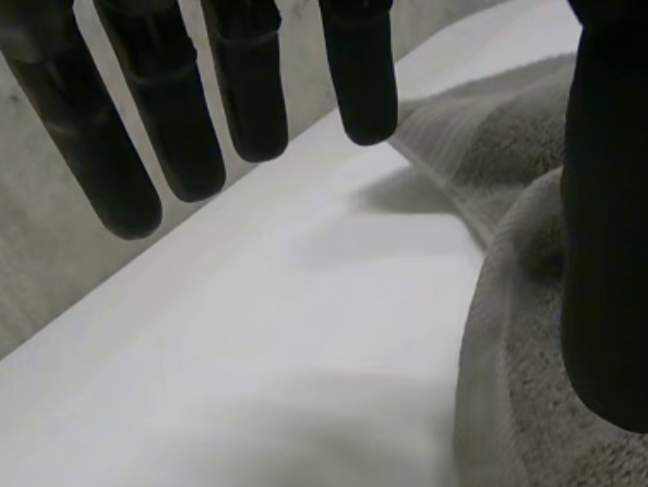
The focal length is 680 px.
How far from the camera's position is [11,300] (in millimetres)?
526

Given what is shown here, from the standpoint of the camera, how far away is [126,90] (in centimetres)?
59.7

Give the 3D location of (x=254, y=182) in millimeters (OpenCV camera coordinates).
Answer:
(-63, -55, 635)

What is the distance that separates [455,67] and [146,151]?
326mm

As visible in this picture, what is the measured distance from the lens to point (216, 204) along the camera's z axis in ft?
2.054

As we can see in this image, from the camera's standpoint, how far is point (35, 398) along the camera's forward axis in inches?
16.44

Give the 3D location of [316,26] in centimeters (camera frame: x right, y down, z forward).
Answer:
(-0.7, -23.1, 75.2)

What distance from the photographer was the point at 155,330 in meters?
0.426

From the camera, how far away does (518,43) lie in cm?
69.6

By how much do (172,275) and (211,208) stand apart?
5.06 inches

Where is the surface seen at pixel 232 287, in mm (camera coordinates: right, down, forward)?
(-58, 29, 435)

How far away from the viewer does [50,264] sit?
0.548 meters

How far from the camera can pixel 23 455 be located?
35.7 centimetres

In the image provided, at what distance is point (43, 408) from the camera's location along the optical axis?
39.7 cm
